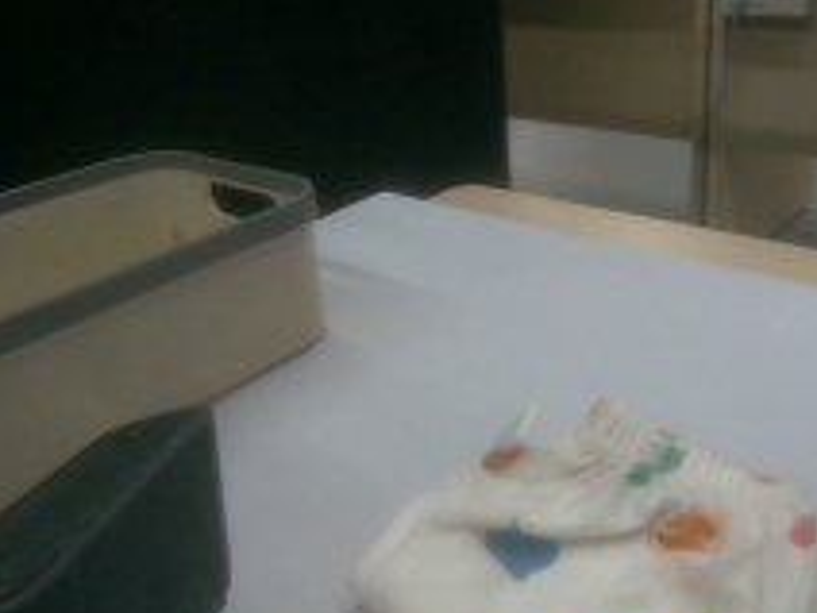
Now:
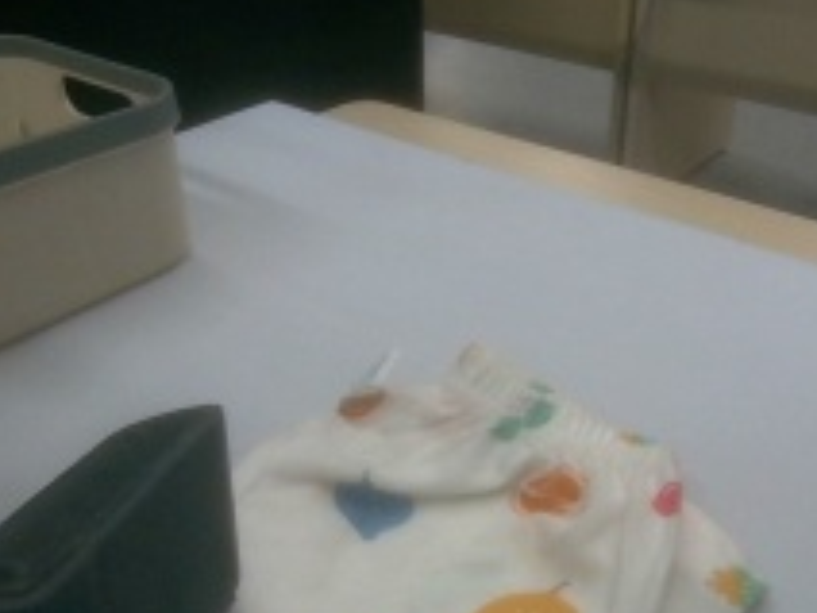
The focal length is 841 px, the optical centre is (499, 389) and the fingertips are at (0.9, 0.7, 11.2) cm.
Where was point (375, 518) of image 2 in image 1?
[524, 560]
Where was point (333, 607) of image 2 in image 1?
out of view
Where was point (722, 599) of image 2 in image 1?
out of view
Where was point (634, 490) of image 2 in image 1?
[769, 525]
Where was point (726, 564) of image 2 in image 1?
out of view
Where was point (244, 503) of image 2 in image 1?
[405, 550]
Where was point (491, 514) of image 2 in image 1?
[632, 553]
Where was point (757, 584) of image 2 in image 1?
out of view
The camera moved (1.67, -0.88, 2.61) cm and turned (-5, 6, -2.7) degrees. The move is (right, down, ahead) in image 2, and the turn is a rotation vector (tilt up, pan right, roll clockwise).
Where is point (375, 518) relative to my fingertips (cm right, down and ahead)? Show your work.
Same point in image 1: (524, 560)
Lens distortion: small
Corrected for the turn = (524, 560) rotated by (5, -6, 2.7) degrees = (430, 484)
Parallax in x = 430 - 375 = 55 px
Pixels from centre = 430 - 499 = -69 px
Depth = (focal length × move right - pixels from centre × move ahead) / parallax = (841 × 1.67 - (-69) × 2.61) / 55 = (1404.47 - (-180.09)) / 55 = 1584.56 / 55 = 28.8 cm
Right of the camera = (x - centre x) × depth / focal length = (375 - 499) × 28.8 / 841 = -4.2 cm
Down from the camera = (y - centre y) × depth / focal length = (518 - 389) × 28.8 / 841 = 4.4 cm
From the fingertips = (right, down, depth) - fingertips = (-4.2, 4.4, 28.8) - (0.9, 0.7, 11.2) = (-5.1, 3.7, 17.6) cm
Between the fingers? no
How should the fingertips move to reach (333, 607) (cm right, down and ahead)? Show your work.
Same point in image 1: out of view, so can't triangulate
Estimated depth ≈ 26.0 cm
Right of the camera = (x - centre x) × depth / focal length = (333 - 499) × 26.0 / 841 = -5.1 cm
Down from the camera = (y - centre y) × depth / focal length = (607 - 389) × 26.0 / 841 = 6.7 cm
From the fingertips = (right, down, depth) - fingertips = (-5.1, 6.7, 26.0) - (0.9, 0.7, 11.2) = (-6.0, 6.0, 14.8) cm
Between the fingers? no
